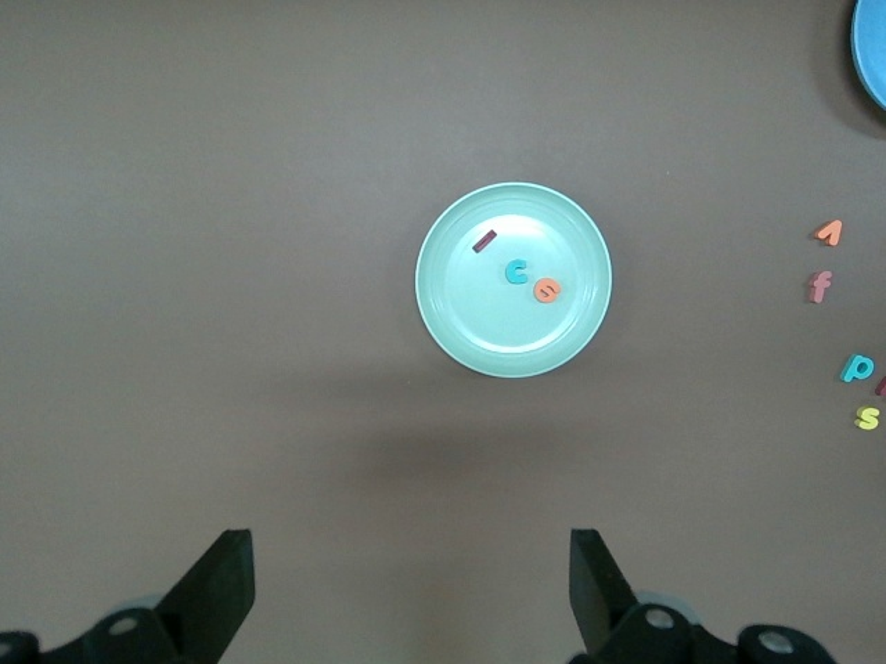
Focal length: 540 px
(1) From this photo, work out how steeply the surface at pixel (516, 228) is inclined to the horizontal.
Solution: ~3 deg
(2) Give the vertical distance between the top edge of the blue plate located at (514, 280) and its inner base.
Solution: ~1.9 centimeters
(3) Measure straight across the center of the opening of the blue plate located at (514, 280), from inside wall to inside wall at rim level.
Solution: ~18.4 centimeters
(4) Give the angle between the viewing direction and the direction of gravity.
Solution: ~8 deg
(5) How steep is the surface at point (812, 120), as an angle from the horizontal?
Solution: ~0 deg
